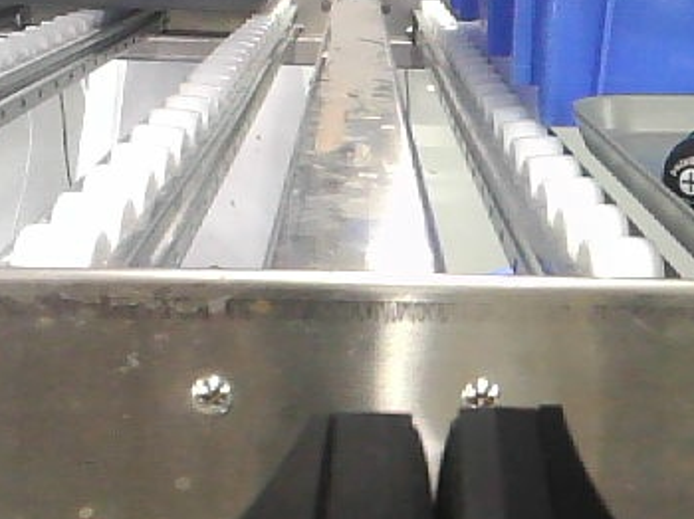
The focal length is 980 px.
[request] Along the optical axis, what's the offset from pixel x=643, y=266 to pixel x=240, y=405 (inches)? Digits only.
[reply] -3.4
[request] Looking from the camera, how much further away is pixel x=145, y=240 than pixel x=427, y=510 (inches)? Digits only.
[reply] 9.8
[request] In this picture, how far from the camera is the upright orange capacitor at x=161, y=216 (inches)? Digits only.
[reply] No upright orange capacitor visible.
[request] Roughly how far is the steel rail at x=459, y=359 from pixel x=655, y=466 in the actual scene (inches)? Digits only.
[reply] 1.9
